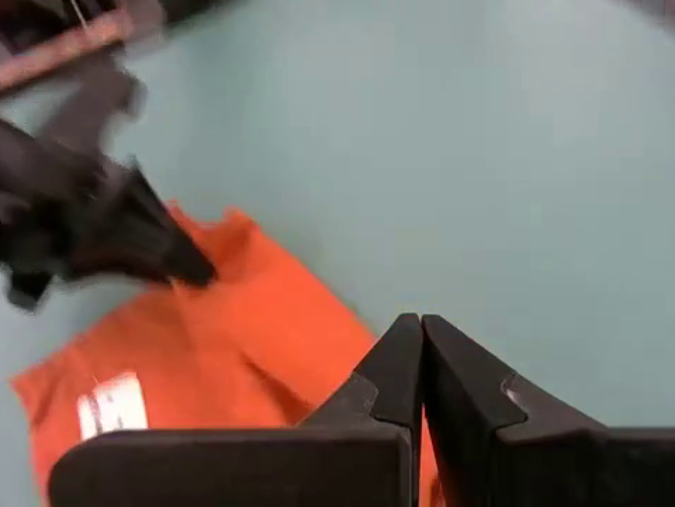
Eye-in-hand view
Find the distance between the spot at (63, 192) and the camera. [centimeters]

22.3

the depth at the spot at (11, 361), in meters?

0.333

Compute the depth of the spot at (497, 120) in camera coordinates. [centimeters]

32.4

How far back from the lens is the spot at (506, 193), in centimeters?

27.2

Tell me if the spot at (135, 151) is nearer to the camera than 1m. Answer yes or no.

yes

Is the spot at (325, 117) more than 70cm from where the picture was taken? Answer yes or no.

no

